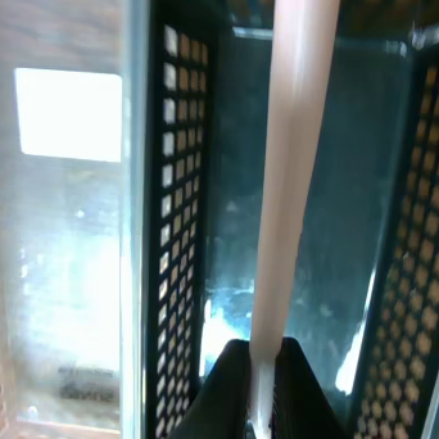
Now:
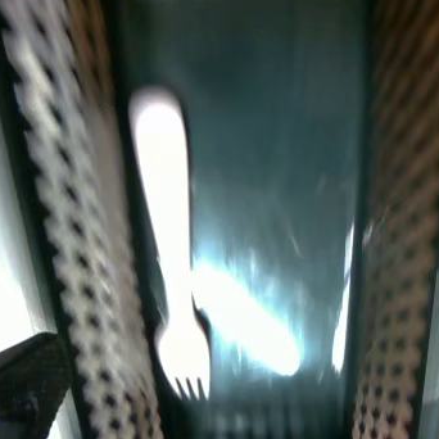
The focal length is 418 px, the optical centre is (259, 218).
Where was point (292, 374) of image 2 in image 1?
hidden
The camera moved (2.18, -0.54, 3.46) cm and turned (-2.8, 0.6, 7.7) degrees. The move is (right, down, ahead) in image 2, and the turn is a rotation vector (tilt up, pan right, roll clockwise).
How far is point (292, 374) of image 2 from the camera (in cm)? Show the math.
Same point in image 1: hidden, so can't triangulate
Estimated depth ≈ 23.5 cm
